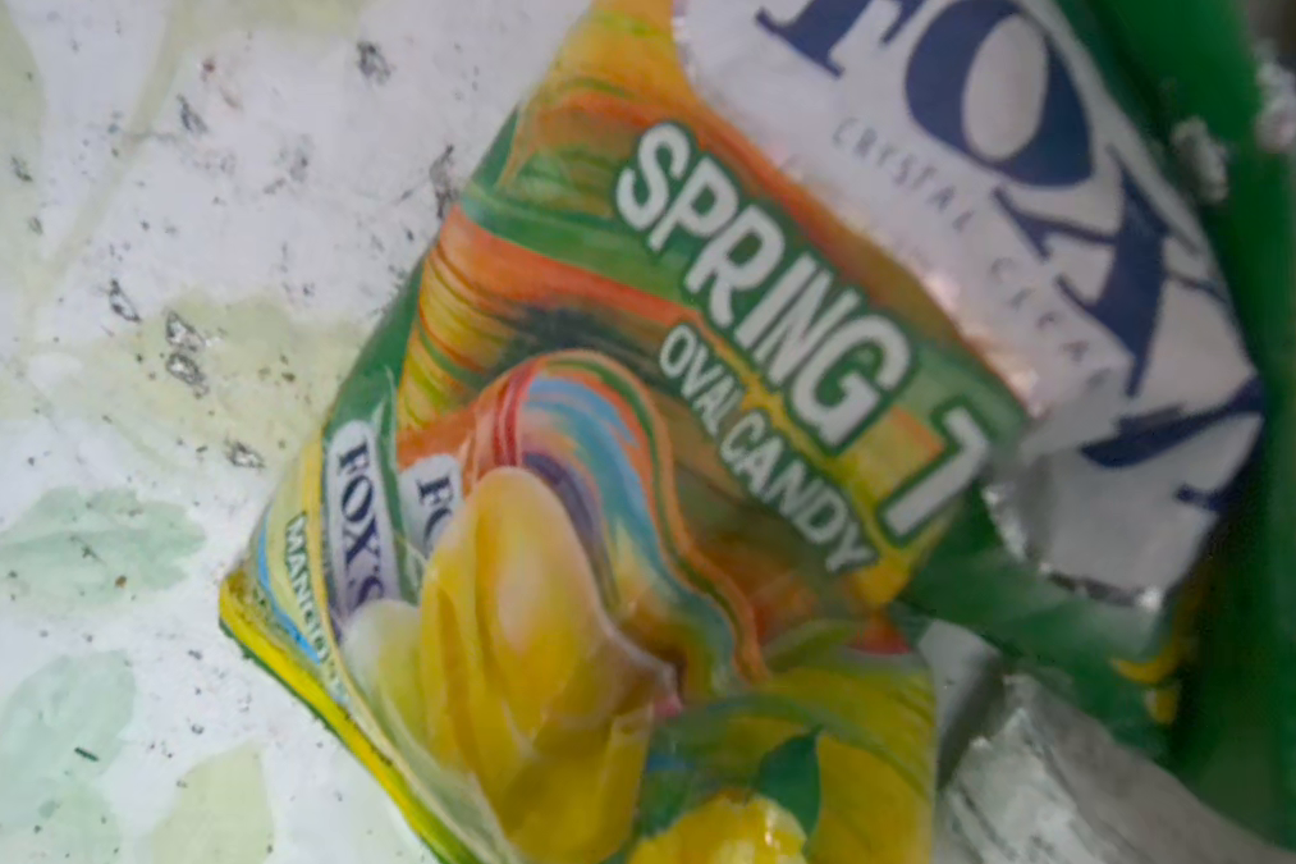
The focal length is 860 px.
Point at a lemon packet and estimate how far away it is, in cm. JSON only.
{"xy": [823, 264], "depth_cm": 8.1}
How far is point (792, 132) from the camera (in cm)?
8.6
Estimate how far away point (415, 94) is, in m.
0.125
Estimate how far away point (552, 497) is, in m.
0.096
